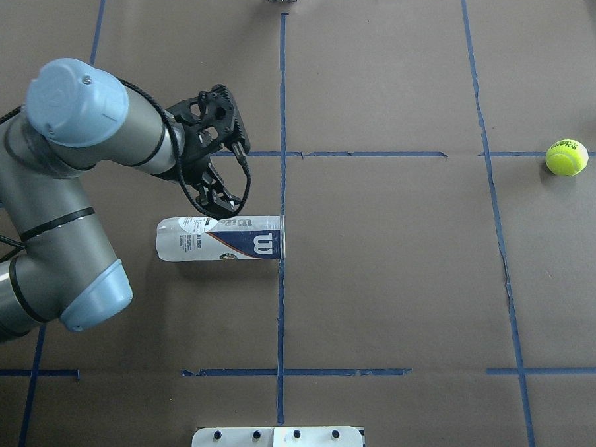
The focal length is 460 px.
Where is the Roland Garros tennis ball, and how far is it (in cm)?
(564, 157), 83.7 cm
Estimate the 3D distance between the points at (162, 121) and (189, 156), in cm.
6.5
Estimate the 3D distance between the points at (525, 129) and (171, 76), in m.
0.729
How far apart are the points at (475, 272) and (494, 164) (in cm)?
21.9
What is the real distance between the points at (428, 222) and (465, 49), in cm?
40.9
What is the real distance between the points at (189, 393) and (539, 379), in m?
0.572
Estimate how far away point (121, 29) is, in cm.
99.0
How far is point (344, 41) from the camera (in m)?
0.990
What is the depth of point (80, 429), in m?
0.720
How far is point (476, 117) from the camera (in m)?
0.930
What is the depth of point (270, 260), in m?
0.818
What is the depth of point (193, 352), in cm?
76.4
